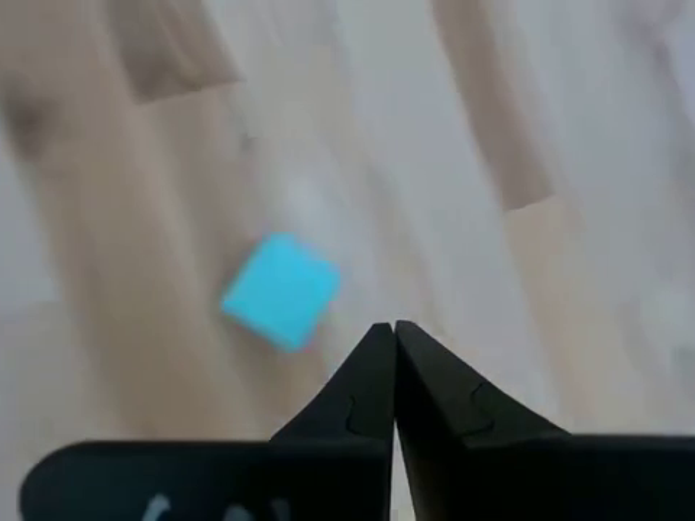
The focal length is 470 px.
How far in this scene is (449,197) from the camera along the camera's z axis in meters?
0.190

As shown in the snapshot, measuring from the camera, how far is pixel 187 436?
158 mm

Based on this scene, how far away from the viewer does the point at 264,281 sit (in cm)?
16.8

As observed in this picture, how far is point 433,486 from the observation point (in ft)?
0.224

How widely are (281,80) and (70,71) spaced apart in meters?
0.073

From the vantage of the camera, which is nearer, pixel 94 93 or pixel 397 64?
pixel 94 93

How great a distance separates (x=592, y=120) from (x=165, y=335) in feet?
0.665

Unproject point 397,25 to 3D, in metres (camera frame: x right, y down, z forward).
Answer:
(0.021, -0.097, 0.193)

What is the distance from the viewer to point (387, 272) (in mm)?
180

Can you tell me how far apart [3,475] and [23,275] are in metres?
0.062

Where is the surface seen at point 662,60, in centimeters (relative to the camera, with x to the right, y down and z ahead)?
(15.4, -9.8, 22.8)

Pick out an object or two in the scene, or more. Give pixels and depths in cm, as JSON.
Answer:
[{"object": "light cyan block", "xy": [280, 294], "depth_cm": 16.9}]

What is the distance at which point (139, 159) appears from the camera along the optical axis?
0.534 feet

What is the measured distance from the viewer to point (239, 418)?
0.531 feet

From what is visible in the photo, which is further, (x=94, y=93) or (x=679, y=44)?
(x=679, y=44)

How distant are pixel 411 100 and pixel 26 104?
139 millimetres

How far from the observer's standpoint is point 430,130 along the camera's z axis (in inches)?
7.56

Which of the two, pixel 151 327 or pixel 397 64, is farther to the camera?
pixel 397 64
